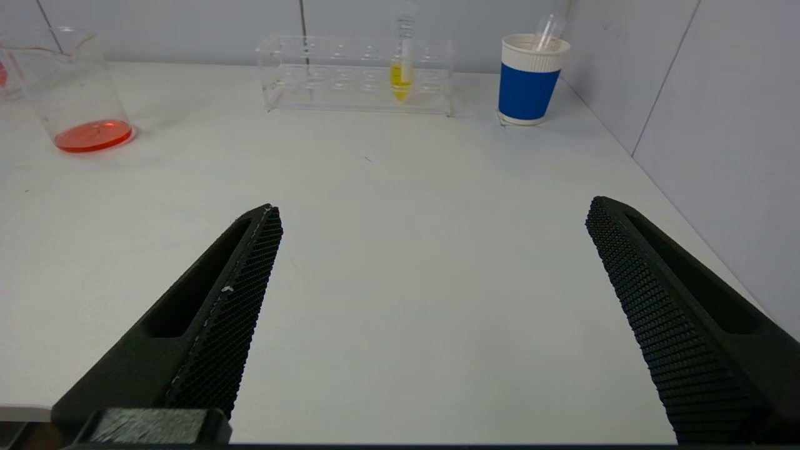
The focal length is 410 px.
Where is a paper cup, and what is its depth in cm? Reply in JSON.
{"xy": [532, 67], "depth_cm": 45.3}
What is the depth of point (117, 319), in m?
0.261
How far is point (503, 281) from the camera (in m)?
0.299
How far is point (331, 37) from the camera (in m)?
0.641
